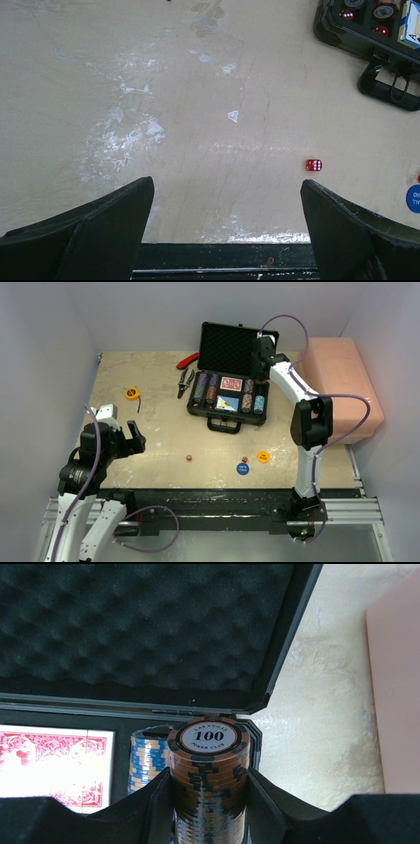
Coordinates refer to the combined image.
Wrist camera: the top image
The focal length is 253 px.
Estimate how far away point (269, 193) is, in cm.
37.0
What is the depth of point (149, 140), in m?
0.333
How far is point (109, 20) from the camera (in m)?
0.330
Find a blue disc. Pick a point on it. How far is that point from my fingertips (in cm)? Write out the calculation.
Where the fingertips would meet: at (226, 182), depth ≈ 14.8 cm
Blue disc: at (417, 198), depth ≈ 43.3 cm
Forward = object depth − fingertip depth = 43.3 − 14.8 = 28.5 cm
Right of the fingertips ≈ 31.7 cm
Down from the fingertips ≈ 7.5 cm
Straight-line distance = √(forward² + right² + down²) = √(28.5² + 31.7² + 7.5²) = 43.3 cm
